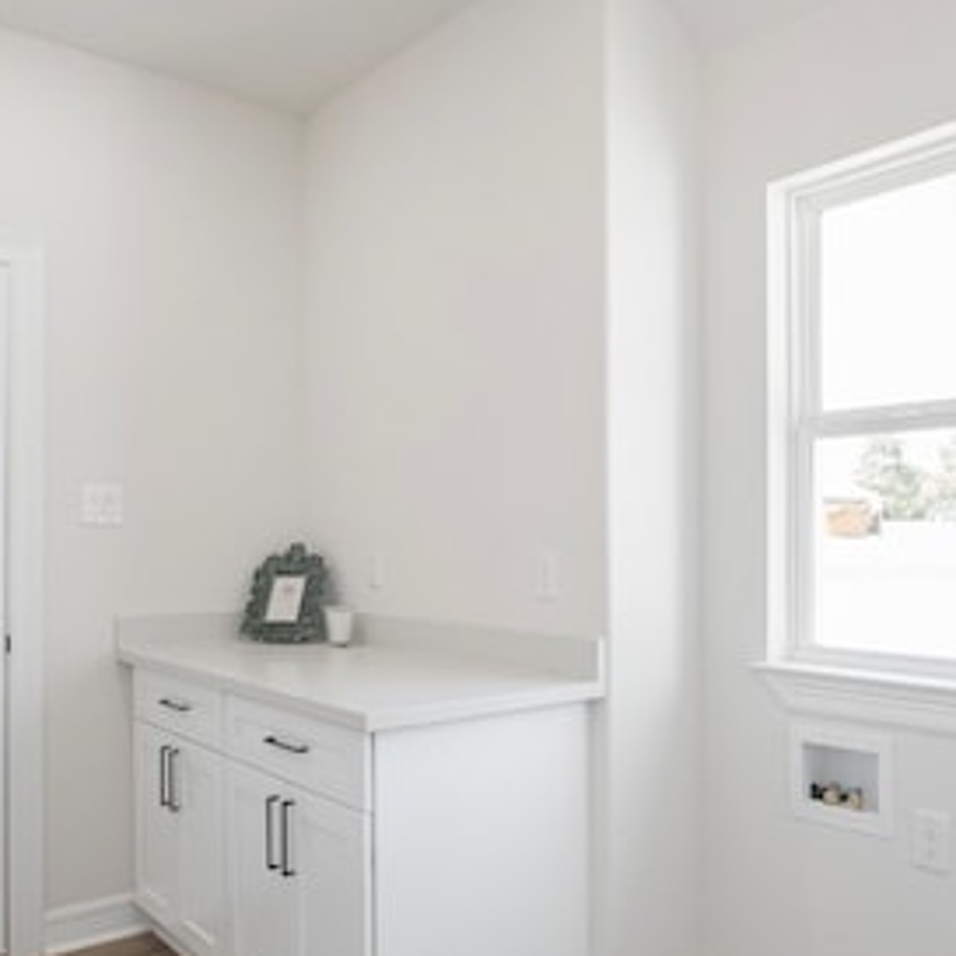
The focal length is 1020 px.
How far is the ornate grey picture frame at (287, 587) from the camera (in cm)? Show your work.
Opposite edges: (291, 543), (291, 645)
True size ≈ 32.4 cm
Size in the image = 645 − 543 = 102 px
Distance from the camera = focal length × true size / size in the image = 1020 × 32.4 / 102 = 324.0 cm
